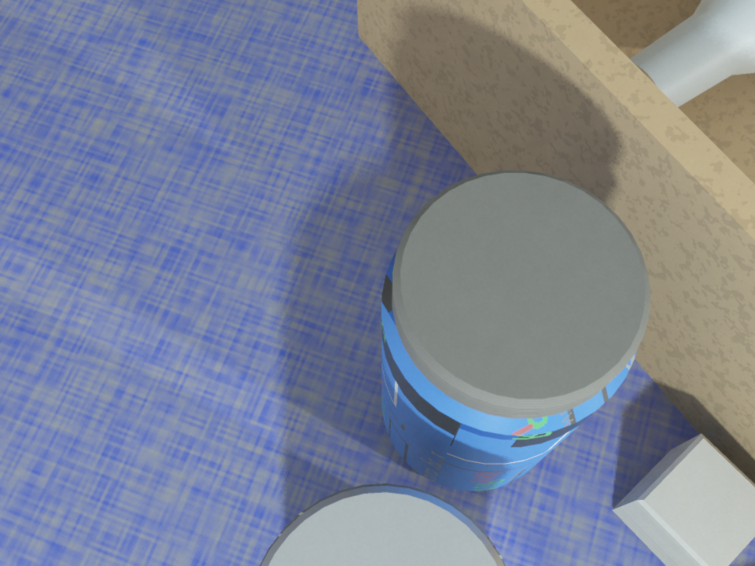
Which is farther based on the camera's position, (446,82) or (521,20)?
(446,82)

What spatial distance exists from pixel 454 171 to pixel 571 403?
199 millimetres

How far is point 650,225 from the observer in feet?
0.900

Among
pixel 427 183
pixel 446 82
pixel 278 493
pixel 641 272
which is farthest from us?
pixel 427 183

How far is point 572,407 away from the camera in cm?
20.4

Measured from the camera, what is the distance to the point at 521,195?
21.4 cm

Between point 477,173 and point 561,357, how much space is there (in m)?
0.191

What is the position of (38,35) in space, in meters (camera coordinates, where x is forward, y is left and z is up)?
(0.408, 0.174, 0.127)

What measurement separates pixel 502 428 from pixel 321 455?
0.443ft

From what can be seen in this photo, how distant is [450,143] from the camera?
38.3 cm

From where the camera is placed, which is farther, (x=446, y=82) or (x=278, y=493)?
(x=446, y=82)

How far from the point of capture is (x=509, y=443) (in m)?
0.222

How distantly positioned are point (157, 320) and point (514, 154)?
0.558ft

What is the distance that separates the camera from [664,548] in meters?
0.297

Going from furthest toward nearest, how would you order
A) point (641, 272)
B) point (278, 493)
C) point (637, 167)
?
point (278, 493) → point (637, 167) → point (641, 272)

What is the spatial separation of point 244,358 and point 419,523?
0.155 metres

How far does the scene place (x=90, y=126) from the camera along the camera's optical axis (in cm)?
38.8

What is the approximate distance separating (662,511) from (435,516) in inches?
4.60

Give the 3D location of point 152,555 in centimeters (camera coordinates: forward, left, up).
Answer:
(31.4, 8.9, -10.7)

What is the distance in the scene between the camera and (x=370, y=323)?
349 millimetres

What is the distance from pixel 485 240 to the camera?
0.686ft

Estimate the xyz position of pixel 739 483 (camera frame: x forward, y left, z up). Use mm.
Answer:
(287, -131, -73)
